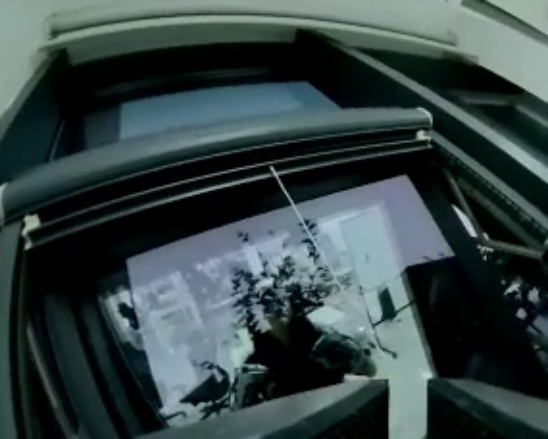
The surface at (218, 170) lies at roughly 16.3 in from the camera.
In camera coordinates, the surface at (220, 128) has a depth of 17.0 in.
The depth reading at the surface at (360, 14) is 39.9 in.
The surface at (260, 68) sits 40.0 in from the camera.
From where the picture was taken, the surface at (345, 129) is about 18.3 in away.
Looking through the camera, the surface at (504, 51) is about 36.1 in away.
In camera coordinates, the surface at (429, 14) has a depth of 43.2 in.
